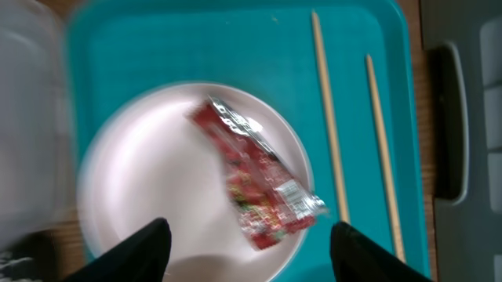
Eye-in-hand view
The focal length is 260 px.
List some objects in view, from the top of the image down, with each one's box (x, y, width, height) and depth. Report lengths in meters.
teal tray: [67, 0, 363, 281], 0.224 m
clear plastic container: [0, 0, 75, 250], 0.213 m
gray plastic crate: [421, 0, 81, 282], 0.215 m
wooden chopstick: [311, 11, 39, 212], 0.244 m
wooden chopstick: [366, 55, 40, 208], 0.255 m
white plate: [78, 83, 235, 199], 0.221 m
red snack packet: [191, 97, 135, 152], 0.211 m

